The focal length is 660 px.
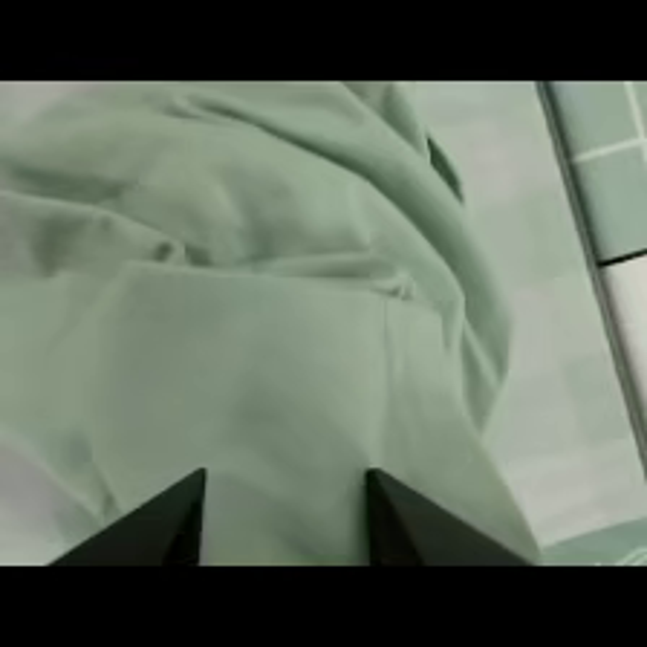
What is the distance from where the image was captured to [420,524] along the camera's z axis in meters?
0.152

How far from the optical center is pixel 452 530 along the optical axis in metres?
0.148

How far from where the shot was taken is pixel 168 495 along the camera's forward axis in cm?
17.0

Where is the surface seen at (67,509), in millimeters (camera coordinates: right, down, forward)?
(-101, 71, 313)

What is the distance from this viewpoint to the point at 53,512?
31.5cm

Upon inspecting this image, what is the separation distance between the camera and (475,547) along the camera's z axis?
139mm

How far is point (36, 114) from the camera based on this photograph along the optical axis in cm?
29.4

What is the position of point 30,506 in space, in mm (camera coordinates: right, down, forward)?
(-119, 70, 315)

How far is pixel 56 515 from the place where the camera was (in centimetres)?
31.5

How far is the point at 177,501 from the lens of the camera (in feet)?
0.545

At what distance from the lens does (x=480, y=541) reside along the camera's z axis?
142 mm

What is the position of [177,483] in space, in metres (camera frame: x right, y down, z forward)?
(-0.028, 0.033, 0.178)
